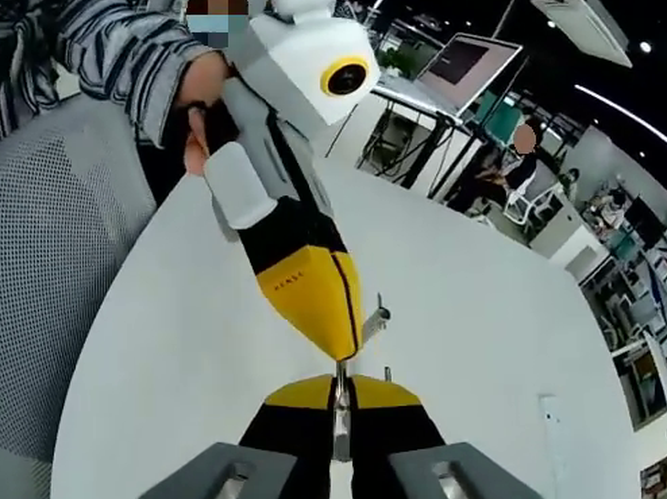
1. Which is closer to where the photo was taken from, the point at 270,127 or the point at 551,151?
The point at 270,127 sits closer.
2. Please tell me whether the point at 224,158 or the point at 211,336 is farther from the camera.
That would be the point at 211,336.
3. Need to know how much deeper the point at 268,331 is than the point at 230,409.
0.063 metres more distance.
4. How distant is the point at 270,127 from the point at 224,158?
It comes to 0.060 metres.
5. Need depth of the point at 354,389 from the camera.
Maybe 0.101 metres.
